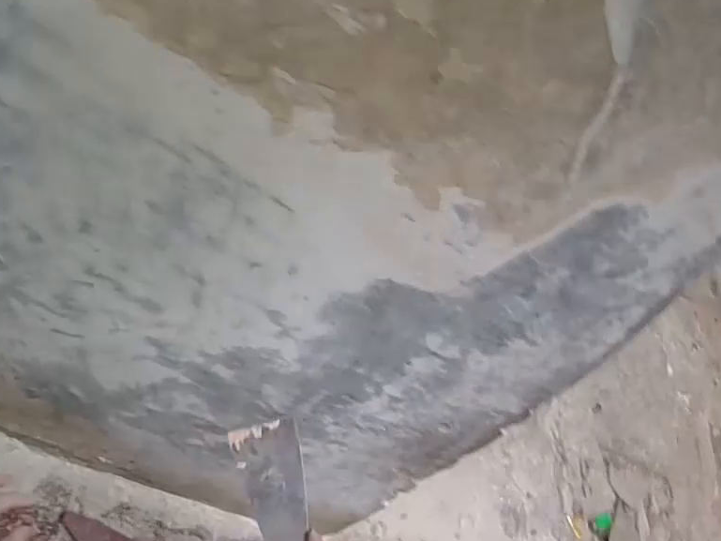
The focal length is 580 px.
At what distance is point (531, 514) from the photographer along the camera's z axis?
98.0 cm

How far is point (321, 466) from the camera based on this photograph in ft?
1.82

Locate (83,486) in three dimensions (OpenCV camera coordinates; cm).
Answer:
(-35.7, 28.4, 65.4)

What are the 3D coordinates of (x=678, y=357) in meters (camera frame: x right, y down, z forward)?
(0.986, 0.192, 1.539)

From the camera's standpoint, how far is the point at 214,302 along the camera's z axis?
15.21 inches

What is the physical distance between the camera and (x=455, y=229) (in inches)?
12.58

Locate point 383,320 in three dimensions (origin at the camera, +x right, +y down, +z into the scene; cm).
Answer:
(1.5, 3.2, 38.2)

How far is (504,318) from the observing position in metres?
0.36

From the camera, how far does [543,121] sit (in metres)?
0.26

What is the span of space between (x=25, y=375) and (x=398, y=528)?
0.61 metres

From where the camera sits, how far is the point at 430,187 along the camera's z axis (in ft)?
0.98

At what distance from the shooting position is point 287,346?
0.42 m

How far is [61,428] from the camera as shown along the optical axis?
1.897 feet
